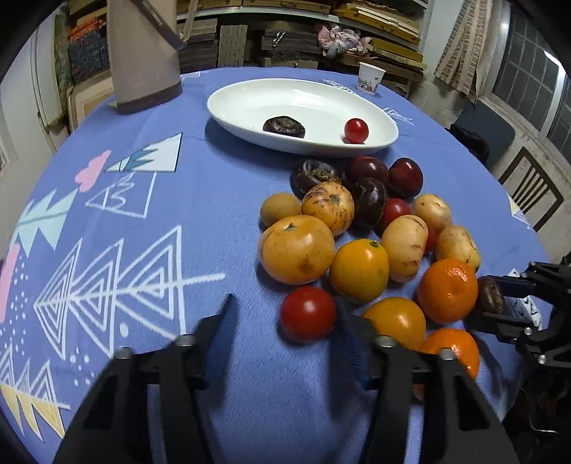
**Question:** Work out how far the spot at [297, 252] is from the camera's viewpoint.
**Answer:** It's about 11.3 centimeters away.

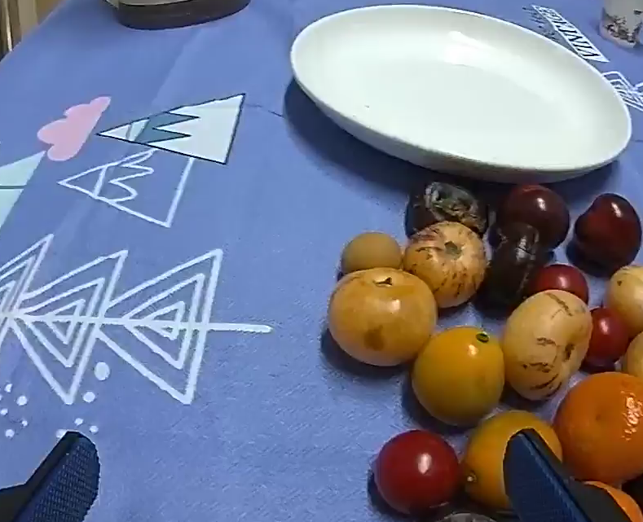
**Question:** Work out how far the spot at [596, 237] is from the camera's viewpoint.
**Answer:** It's about 24.1 centimeters away.

